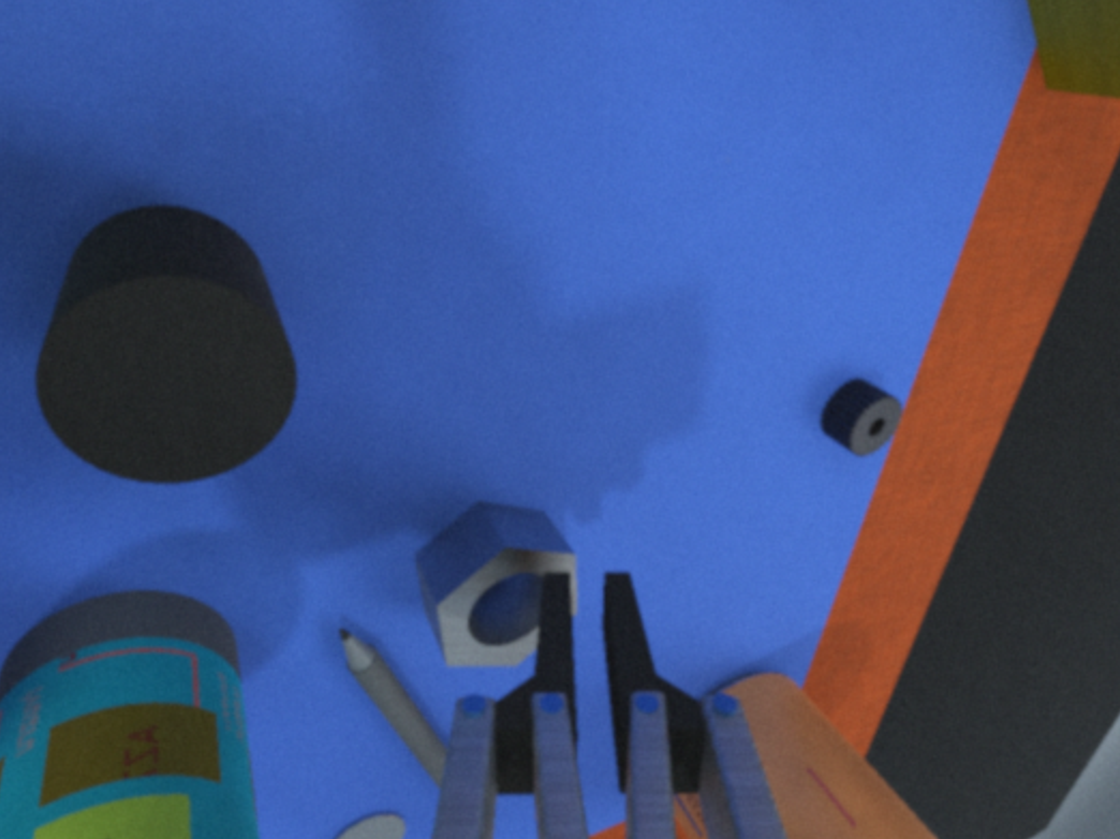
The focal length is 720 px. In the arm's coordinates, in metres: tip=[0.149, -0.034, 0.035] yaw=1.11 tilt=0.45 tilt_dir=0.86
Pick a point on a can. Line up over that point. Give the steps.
Can: pixel (833, 805)
Where the gripper would land: (568, 573)
Gap right in the picture ~ 0.083 m
Gap up in the picture ~ -0.109 m
Picture right, in the arm's axes = (cos(yaw), sin(yaw)) = (cos(1.11), sin(1.11)) = (0.445, 0.896)
Picture up, in the arm's axes = (-sin(yaw), cos(yaw)) = (-0.896, 0.445)
Move = gap right * picture right + gap up * picture up = 0.083 * (0.445, 0.896) + (-0.109) * (-0.896, 0.445) = (0.135, 0.026) m
Target = tip + move = (0.149, -0.034) + (0.135, 0.026) = (0.284, -0.008) m
Distance to move = sqrt(0.135**2 + 0.026**2) = 0.137 m
Lined up before the move (within 0.02 m)? 0.137 >= 0.02, so no
